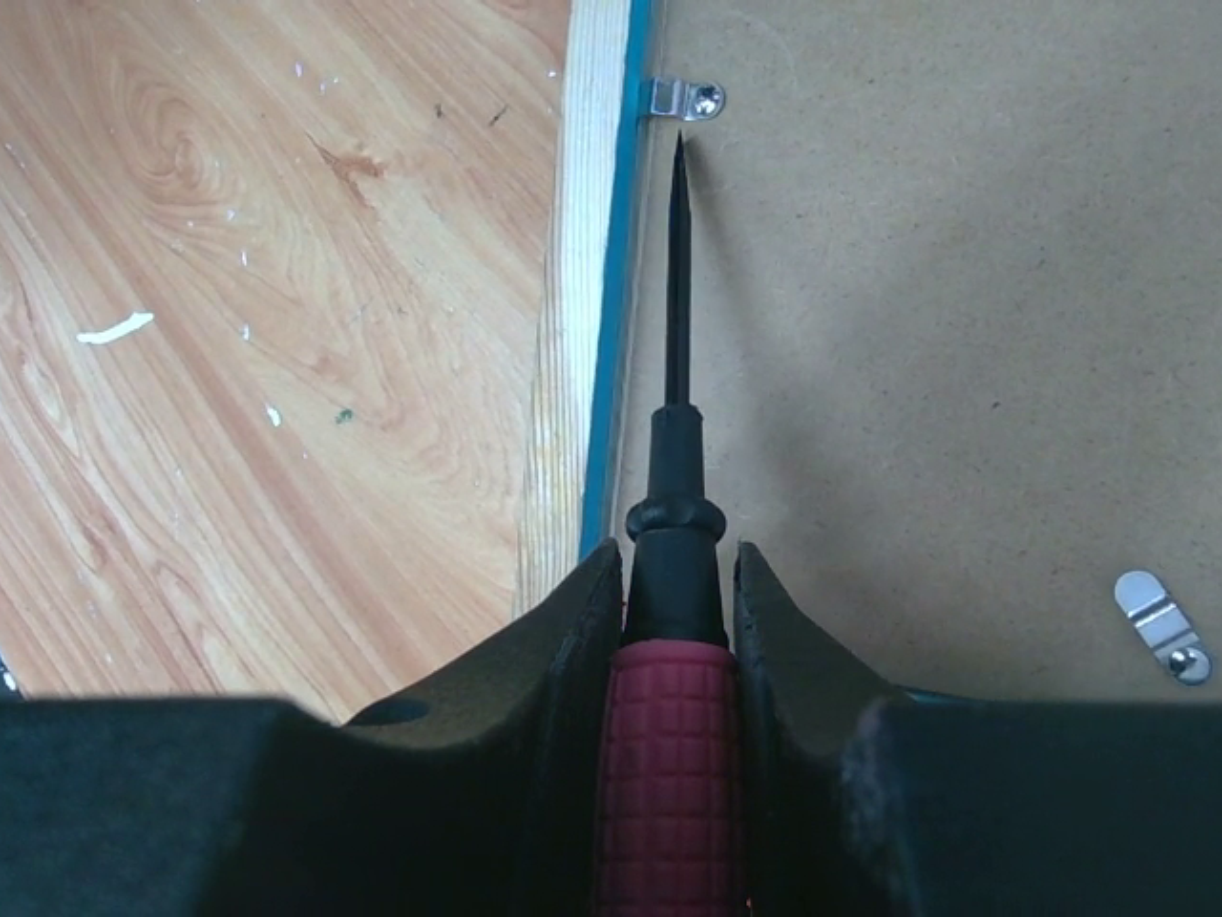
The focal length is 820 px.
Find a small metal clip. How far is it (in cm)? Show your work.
Location: (1144, 600)
Edges: (1125, 575), (1204, 681)
Size in the image = sqrt((1204 - 1125)^2 + (681 - 575)^2) = 132 px
Actual size ≈ 2.3 cm
Distance from the camera = focal length * actual size / size in the image = 820 * 2.3 / 132 = 14.3 cm
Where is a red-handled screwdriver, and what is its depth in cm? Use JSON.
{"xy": [671, 759], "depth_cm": 10.3}
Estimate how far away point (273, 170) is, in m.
0.229
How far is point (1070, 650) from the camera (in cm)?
15.3
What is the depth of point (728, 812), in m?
0.101
